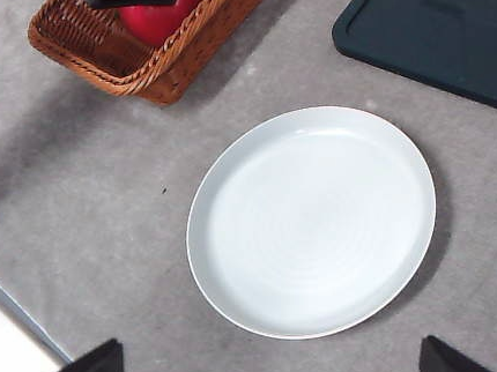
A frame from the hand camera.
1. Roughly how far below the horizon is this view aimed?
About 52°.
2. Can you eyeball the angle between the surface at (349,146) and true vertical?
About 85°.
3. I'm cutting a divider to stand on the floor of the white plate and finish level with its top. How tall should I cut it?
About 0.014 m.
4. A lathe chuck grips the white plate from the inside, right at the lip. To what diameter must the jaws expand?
About 0.177 m.
